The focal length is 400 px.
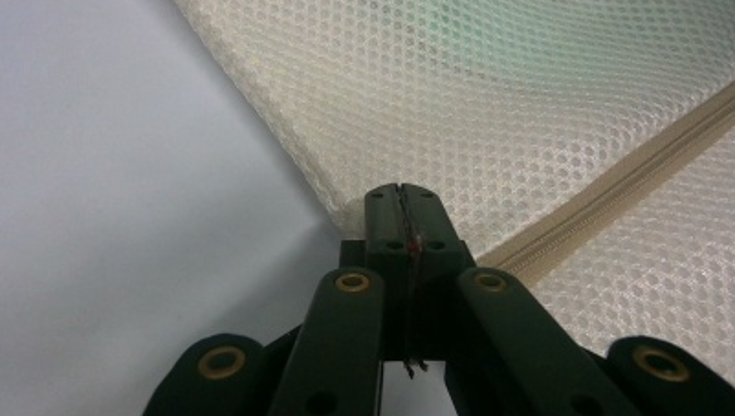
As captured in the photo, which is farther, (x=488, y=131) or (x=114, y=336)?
(x=488, y=131)

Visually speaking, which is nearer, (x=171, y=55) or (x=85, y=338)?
(x=85, y=338)

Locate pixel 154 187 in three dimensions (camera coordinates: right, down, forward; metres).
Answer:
(-0.060, -0.006, 0.112)

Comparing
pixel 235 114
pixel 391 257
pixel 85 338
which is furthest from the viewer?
pixel 235 114

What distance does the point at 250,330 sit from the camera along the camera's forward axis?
10.1 cm

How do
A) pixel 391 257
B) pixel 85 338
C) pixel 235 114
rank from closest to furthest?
pixel 391 257
pixel 85 338
pixel 235 114

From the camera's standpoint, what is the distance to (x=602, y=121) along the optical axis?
5.30 inches

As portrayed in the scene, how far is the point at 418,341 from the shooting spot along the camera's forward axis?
77 millimetres

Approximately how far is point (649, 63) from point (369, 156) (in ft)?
0.384

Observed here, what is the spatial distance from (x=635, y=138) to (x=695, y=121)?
30 millimetres

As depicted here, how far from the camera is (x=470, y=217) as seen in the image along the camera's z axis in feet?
0.339

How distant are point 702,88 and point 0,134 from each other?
232mm

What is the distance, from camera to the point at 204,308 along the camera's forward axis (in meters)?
0.101

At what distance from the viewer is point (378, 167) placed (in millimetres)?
121

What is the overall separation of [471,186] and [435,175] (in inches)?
0.48

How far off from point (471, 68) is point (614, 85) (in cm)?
5.3

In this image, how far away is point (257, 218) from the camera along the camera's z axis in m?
0.112

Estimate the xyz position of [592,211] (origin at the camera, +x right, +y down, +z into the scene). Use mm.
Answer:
(63, 1, 112)

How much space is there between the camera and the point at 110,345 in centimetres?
9.5

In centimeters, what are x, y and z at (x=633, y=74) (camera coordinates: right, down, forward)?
(9.9, -5.0, 14.8)

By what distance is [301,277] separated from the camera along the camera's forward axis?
10.8 cm

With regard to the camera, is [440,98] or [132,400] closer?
[132,400]
